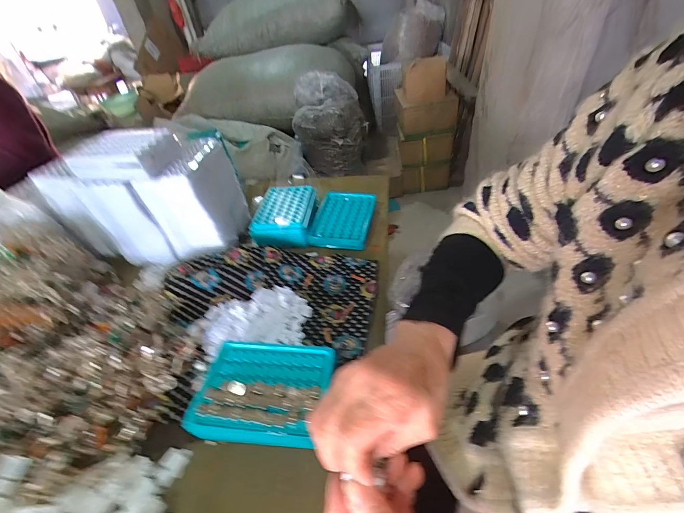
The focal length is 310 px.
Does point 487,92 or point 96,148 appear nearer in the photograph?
point 96,148

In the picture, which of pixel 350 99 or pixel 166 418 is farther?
pixel 350 99

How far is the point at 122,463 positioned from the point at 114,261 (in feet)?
1.283

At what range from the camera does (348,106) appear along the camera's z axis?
1.772m

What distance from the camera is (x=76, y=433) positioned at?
320 millimetres

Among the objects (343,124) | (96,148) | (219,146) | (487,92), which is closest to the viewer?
(96,148)

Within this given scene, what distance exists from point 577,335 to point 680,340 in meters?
0.085

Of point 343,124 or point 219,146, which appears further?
point 343,124

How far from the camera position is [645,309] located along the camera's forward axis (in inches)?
5.54

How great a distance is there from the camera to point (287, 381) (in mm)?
323

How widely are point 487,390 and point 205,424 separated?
0.294 m

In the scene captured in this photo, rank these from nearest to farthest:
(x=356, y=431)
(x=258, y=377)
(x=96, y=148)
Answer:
(x=356, y=431), (x=258, y=377), (x=96, y=148)

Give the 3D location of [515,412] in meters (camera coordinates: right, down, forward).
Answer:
(0.137, 0.123, 0.248)

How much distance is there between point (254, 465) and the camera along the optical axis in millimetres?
303

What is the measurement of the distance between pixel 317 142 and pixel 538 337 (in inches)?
65.88

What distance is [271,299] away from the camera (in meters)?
0.437

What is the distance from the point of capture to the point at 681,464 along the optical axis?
0.448ft

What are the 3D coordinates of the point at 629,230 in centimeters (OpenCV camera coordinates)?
(17.9, -1.6, 19.6)

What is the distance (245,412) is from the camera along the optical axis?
29.9 cm

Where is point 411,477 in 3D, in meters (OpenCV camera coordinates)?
(0.050, 0.158, 0.224)

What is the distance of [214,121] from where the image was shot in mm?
1958

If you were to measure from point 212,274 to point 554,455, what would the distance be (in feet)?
1.366

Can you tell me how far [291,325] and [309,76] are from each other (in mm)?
1674
